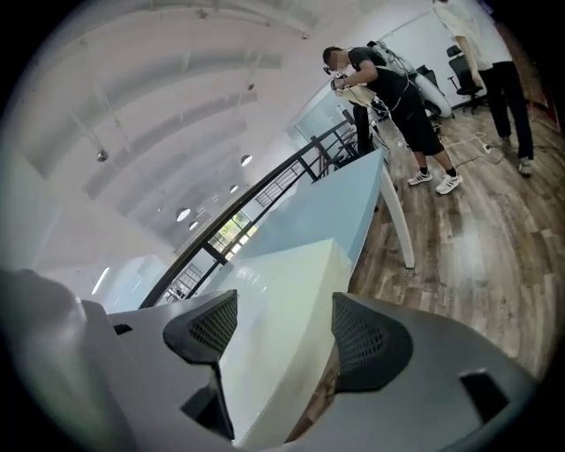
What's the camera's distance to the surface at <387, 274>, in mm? around 766 mm
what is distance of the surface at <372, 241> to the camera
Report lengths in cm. around 108.5 cm
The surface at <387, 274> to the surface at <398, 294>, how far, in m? around 0.172 m
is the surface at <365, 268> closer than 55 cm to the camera nope
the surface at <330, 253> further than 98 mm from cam yep
